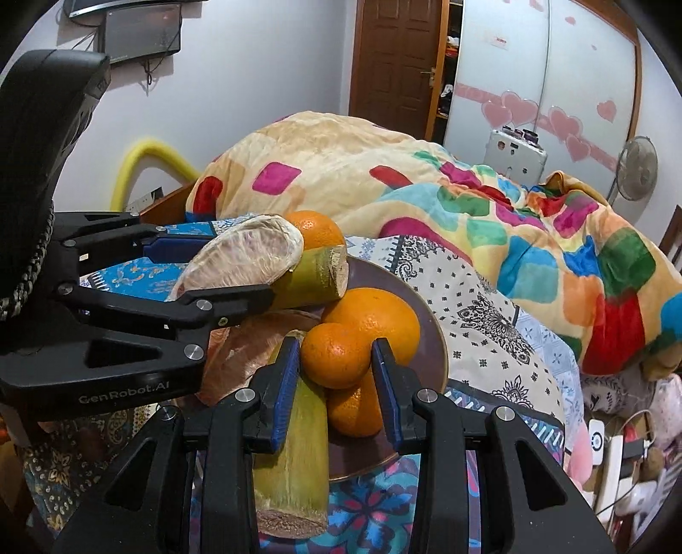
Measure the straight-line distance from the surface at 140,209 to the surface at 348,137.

About 40.8in

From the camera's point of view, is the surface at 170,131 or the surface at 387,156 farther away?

The surface at 170,131

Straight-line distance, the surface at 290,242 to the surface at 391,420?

About 4.2in

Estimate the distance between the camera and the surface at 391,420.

About 2.8in

